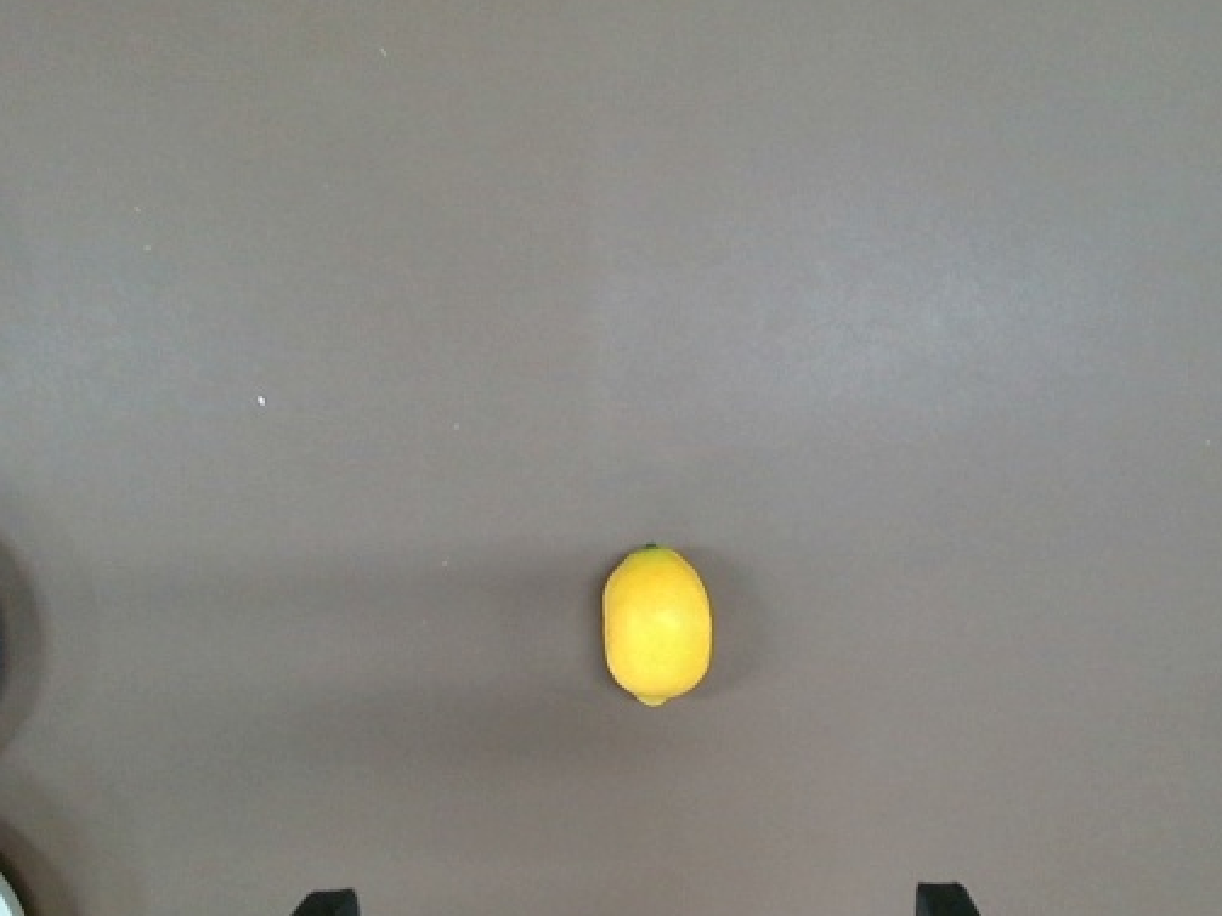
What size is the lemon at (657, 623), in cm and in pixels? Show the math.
True size ≈ 9.1 cm
Edges: (657, 545), (657, 705)
Apparent size = 705 - 545 = 160 px
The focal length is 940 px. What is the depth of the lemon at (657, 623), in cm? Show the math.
Distance = focal length * true size / apparent size = 940 * 9.1 / 160 = 53.5 cm
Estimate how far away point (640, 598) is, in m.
0.51
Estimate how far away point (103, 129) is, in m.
0.54
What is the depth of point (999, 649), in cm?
56.8
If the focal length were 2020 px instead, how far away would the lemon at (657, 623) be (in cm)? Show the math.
Distance = focal length * true size / apparent size = 2020 * 9.1 / 160 = 114.9 cm
